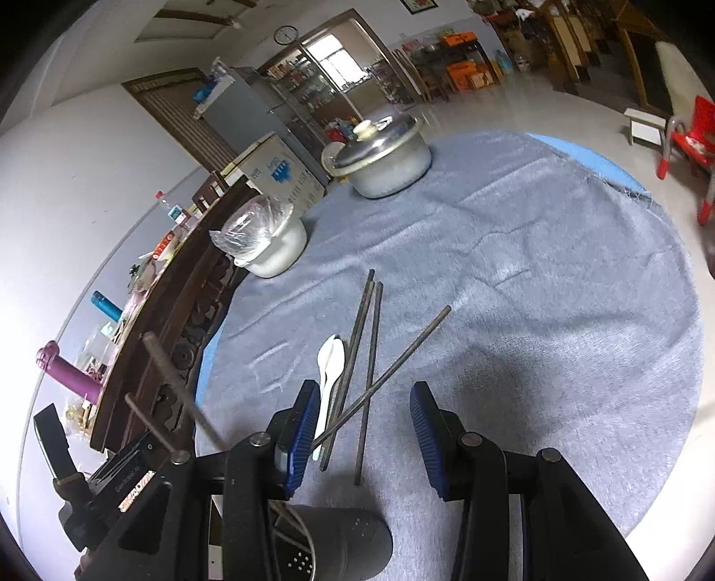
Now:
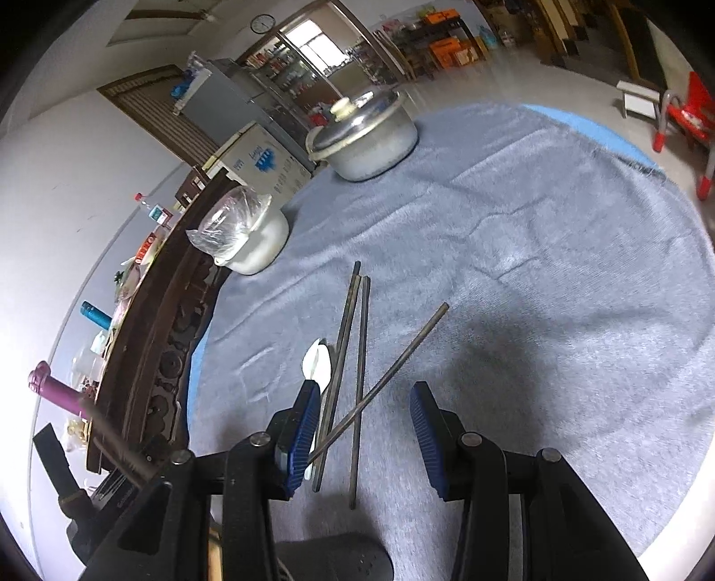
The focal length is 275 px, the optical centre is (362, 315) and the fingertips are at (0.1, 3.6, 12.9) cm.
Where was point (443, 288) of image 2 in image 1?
[446, 294]
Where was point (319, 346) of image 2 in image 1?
[334, 340]
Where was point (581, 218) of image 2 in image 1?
[570, 237]
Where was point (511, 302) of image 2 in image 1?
[504, 305]
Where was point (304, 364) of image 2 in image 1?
[320, 357]
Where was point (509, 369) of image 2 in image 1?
[501, 361]
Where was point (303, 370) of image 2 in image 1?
[318, 362]
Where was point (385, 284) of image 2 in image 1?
[396, 290]
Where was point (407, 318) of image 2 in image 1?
[414, 319]
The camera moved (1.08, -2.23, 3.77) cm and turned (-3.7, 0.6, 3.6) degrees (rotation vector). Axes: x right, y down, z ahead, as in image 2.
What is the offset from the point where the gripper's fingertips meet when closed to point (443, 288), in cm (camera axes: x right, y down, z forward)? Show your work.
Same point in image 1: (446, 294)
Lens distortion: small
With the camera's turn undone = (446, 294) rotated by (3.7, -0.6, -3.6) degrees = (441, 271)
Shift in y = 271 − 288 = -17 px
Pixels from centre = 271 − 315 = -44 px
Depth = (focal length × move down − pixels from centre × move ahead) / shift = (275 × (-2.23) − (-44) × 3.77) / (-17) = (-613.25 − (-165.88)) / (-17) = -447.37 / (-17) = 26.3 cm
Right of the camera ≈ 8.0 cm
Down from the camera ≈ -2.6 cm
From the fingertips = (right, down, depth) − fingertips = (8.0, -2.6, 26.3) − (0.1, 3.6, 12.9) = (7.9, -6.2, 13.4) cm
Would the fingertips close on that exact spot? no
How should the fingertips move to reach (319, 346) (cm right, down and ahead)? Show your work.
Same point in image 1: (334, 340)
Lens distortion: small
With the camera's turn undone = (334, 340) rotated by (3.7, -0.6, -3.6) degrees = (332, 324)
Shift in y = 324 − 346 = -22 px
Pixels from centre = 324 − 315 = 9 px
Depth = (focal length × move down − pixels from centre × move ahead) / shift = (275 × (-2.23) − 9 × 3.77) / (-22) = (-613.25 − 33.93) / (-22) = -647.18 / (-22) = 29.4 cm
Right of the camera = (x − centre x) × depth / focal length = (319 − 362) × 29.4 / 275 = -4.6 cm
Down from the camera = (y − centre y) × depth / focal length = (346 − 315) × 29.4 / 275 = 3.3 cm
From the fingertips = (right, down, depth) − fingertips = (-4.6, 3.3, 29.4) − (0.1, 3.6, 12.9) = (-4.7, -0.3, 16.5) cm
Would the fingertips close on that exact spot? no
